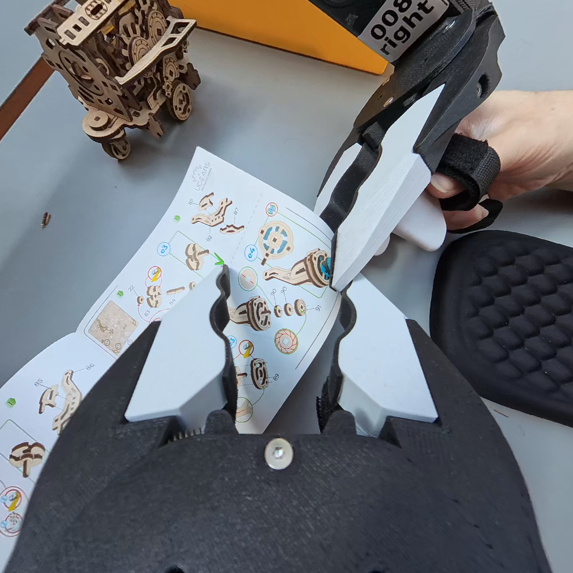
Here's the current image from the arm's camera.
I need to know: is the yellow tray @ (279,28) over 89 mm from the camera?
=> yes
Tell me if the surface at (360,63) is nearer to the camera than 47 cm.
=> yes
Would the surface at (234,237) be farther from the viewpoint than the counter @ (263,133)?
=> no
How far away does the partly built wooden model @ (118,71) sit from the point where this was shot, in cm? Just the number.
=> 15.8
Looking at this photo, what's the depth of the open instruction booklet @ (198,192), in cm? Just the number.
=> 16.5
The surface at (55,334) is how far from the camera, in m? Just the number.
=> 0.163
